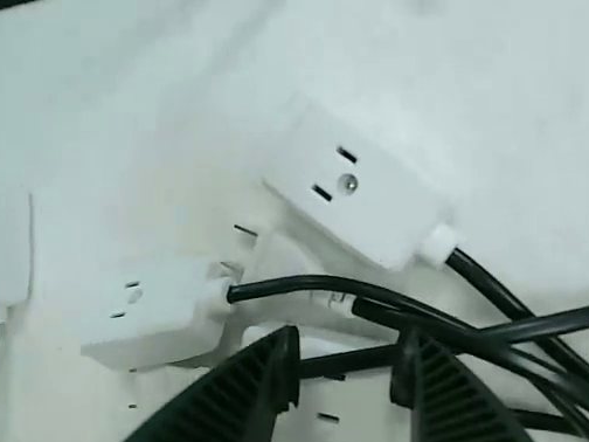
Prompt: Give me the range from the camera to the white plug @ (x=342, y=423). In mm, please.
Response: 141mm

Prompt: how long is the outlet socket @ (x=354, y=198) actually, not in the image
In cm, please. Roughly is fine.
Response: 5cm

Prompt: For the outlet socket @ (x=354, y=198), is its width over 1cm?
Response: yes

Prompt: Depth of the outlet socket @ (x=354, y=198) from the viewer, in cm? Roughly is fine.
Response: 14cm

